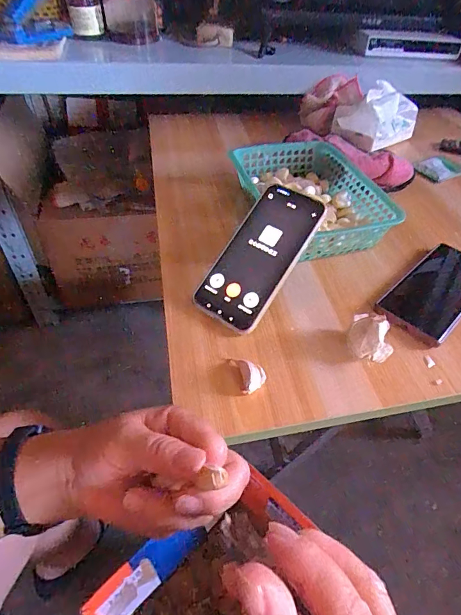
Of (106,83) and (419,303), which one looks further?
(106,83)

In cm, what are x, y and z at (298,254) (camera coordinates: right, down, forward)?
(7.0, -5.5, 39.9)

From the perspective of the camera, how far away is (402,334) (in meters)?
0.397

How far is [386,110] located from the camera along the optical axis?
0.659 m

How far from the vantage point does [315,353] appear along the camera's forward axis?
386 millimetres

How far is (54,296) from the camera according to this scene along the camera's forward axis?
3.238ft

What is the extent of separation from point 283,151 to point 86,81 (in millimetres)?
372

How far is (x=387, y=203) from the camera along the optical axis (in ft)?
1.580

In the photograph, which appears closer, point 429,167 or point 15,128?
point 429,167

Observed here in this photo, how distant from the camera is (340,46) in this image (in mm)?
805

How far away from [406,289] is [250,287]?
0.181 metres

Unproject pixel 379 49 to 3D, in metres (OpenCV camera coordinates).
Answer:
(0.307, -0.531, 0.765)

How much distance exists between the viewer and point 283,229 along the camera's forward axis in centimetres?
41.3

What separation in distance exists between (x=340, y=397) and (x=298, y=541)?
19.1cm

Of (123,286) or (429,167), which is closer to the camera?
(429,167)

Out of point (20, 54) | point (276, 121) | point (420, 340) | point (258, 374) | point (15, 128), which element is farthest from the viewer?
point (15, 128)

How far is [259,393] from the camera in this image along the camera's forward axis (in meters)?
0.351

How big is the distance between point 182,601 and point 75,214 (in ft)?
2.279

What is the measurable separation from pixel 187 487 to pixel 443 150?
0.728 metres

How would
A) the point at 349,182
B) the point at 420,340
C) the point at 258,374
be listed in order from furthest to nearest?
the point at 349,182 → the point at 420,340 → the point at 258,374

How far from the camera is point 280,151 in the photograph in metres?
0.585

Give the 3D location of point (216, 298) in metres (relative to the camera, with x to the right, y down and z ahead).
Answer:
(-0.013, -0.010, 0.408)

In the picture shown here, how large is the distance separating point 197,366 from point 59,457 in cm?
13.1
